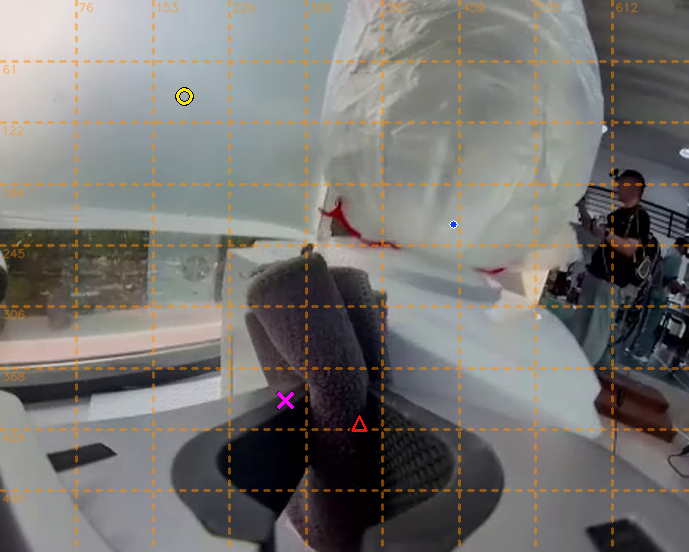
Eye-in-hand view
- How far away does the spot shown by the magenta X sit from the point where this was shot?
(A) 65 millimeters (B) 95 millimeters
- A
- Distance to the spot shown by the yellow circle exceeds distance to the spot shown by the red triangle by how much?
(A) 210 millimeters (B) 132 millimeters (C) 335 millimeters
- C
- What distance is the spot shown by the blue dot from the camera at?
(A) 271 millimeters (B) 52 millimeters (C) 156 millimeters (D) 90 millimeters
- C
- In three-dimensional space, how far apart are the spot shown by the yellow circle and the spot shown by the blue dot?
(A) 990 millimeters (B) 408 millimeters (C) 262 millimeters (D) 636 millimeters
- D
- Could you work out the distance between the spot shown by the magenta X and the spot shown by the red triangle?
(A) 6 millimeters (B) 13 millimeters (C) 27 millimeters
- C
